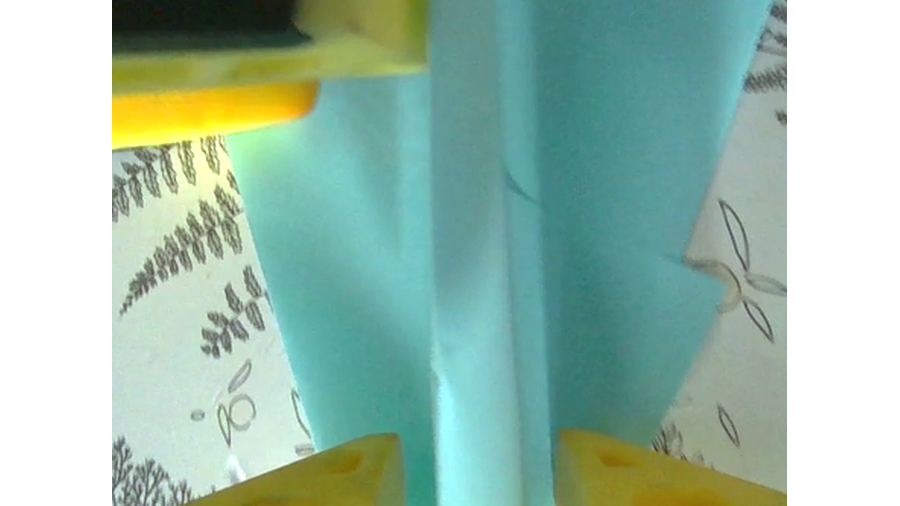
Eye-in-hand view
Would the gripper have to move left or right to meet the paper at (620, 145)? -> In the photo, the paper at (620, 145) is found to the right of the gripper.
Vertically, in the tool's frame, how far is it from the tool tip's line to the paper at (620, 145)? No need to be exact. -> In the eye-in-hand camera, the up/down gap between the gripper's aim and the paper at (620, 145) is 4 centimeters up.
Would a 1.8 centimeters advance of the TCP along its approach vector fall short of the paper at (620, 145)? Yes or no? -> yes
